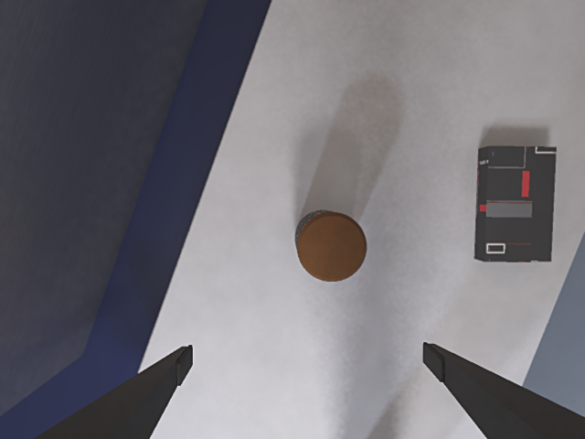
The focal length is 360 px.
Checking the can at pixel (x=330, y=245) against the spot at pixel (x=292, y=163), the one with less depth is the can at pixel (x=330, y=245).
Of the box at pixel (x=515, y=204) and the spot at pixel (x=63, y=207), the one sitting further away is the spot at pixel (x=63, y=207).
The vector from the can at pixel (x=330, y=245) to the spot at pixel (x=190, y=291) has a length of 8.7 inches.
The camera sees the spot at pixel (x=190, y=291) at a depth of 19.1 inches.
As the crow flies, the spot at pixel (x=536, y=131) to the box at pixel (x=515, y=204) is 4.3 inches.
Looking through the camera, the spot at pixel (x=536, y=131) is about 19.0 inches away.
